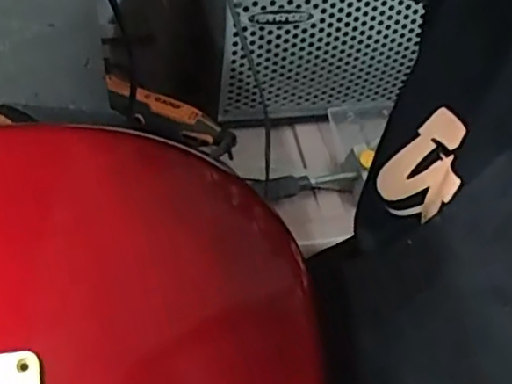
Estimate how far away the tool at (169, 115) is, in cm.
84.4
